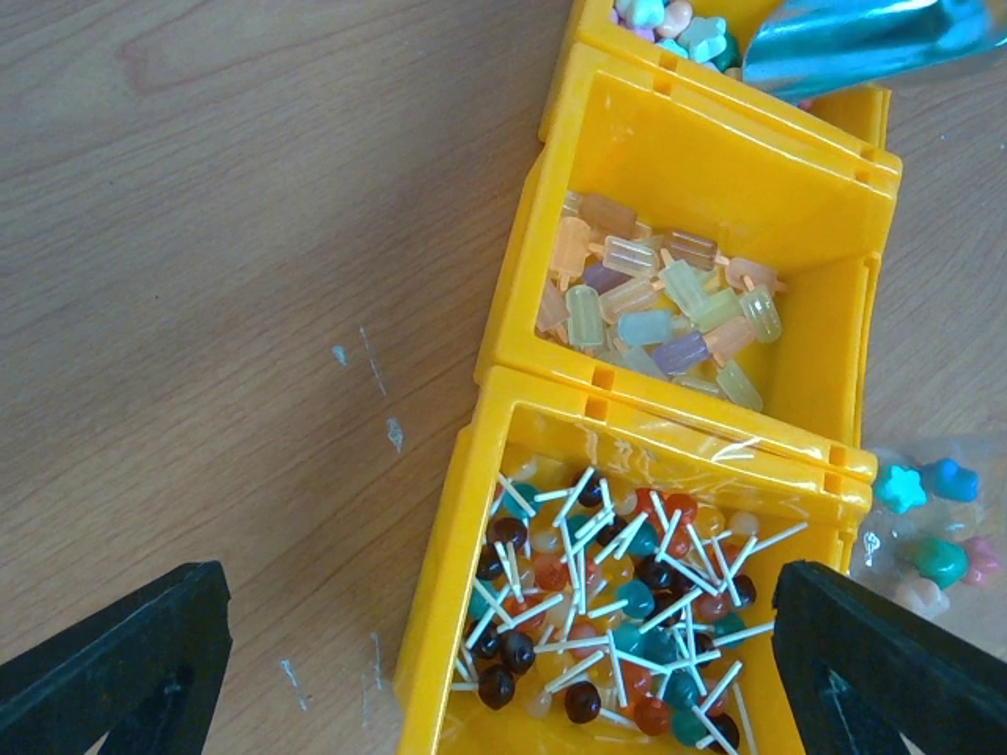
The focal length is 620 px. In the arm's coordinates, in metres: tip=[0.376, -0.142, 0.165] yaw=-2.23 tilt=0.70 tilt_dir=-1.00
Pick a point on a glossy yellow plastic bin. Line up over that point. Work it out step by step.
Glossy yellow plastic bin: at (711, 169)
Spot straight below the gripper: (394, 550)
Offset right in the image ≈ 0.115 m
Offset up in the image ≈ 0.150 m
Image right, in the arm's axes = (cos(yaw), sin(yaw)) = (cos(-2.23), sin(-2.23)) = (-0.612, -0.790)
Image up, in the arm's axes = (-sin(yaw), cos(yaw)) = (0.790, -0.612)
Move = offset right * image right + offset up * image up = 0.115 * (-0.612, -0.790) + 0.150 * (0.790, -0.612) = (0.048, -0.183) m
New position = tip + move = (0.376, -0.142) + (0.048, -0.183) = (0.424, -0.325) m
Distance to move = sqrt(0.048^2 + (-0.183)^2) = 0.189 m
Lined up to begin with (within 0.02 m)? 0.189 >= 0.02, so no
